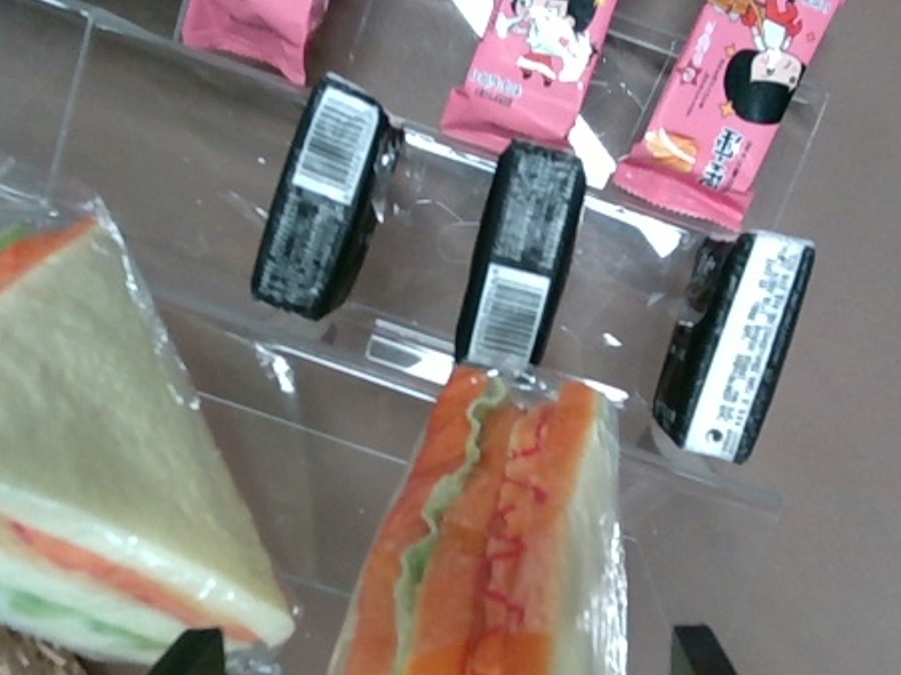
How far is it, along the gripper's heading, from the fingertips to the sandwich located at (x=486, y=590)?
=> 0.7 cm forward.
